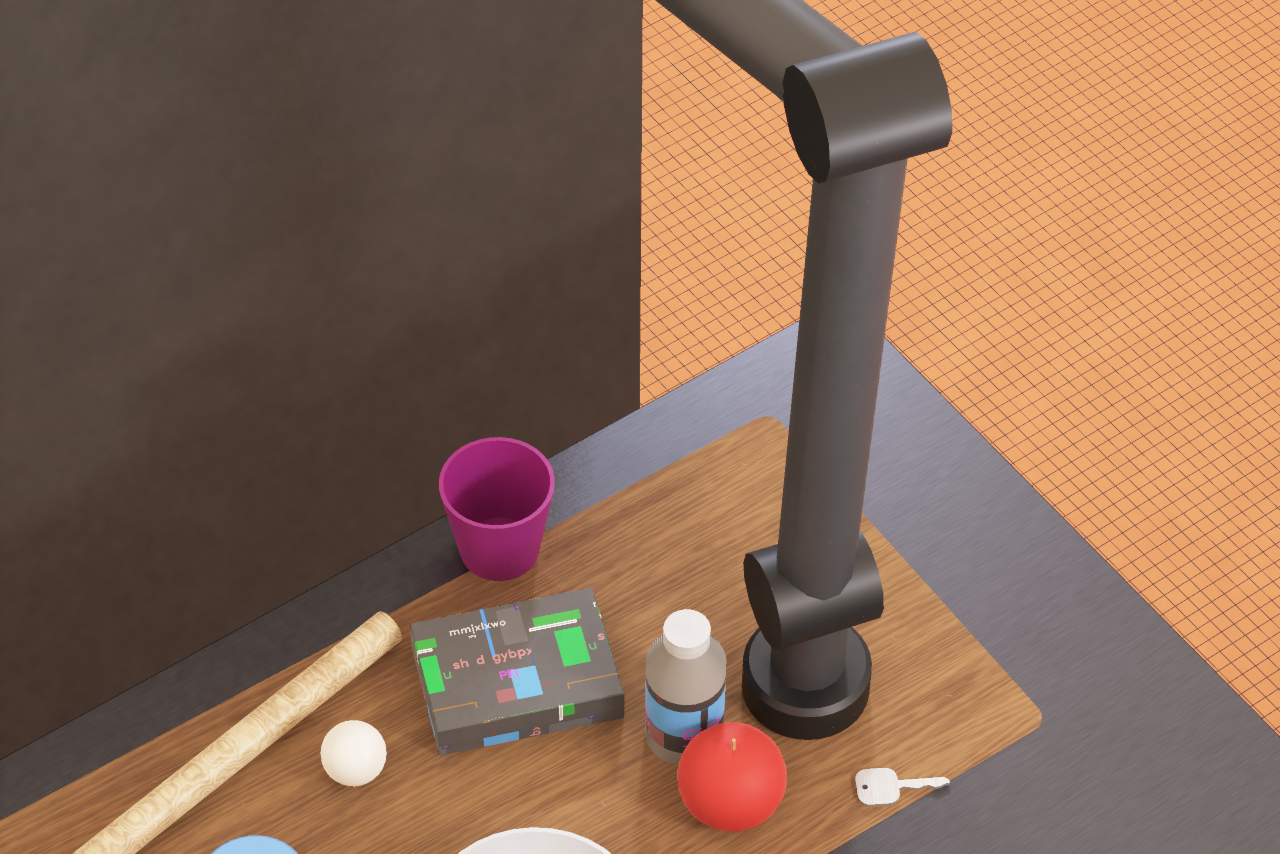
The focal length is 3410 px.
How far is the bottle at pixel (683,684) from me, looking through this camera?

About 2.18 meters.

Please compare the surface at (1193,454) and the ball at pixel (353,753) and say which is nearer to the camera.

The ball at pixel (353,753).

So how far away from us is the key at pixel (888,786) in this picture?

About 2.24 meters.

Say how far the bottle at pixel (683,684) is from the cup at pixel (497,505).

About 0.25 meters.

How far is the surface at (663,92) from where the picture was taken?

About 3.79 meters.

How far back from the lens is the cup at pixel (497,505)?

About 2.37 meters.

